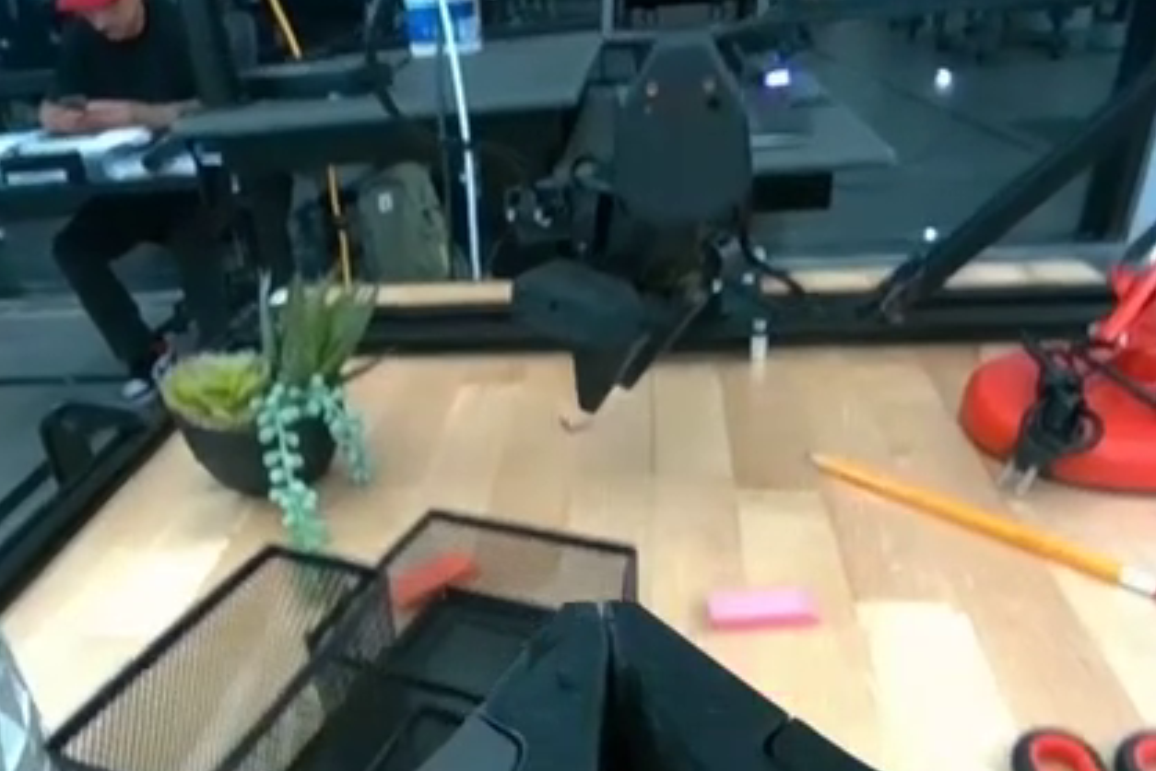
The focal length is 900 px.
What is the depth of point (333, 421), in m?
0.52
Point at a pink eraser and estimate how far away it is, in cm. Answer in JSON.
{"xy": [759, 606], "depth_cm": 40.9}
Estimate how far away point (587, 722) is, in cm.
7.2
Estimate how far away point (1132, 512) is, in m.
0.45
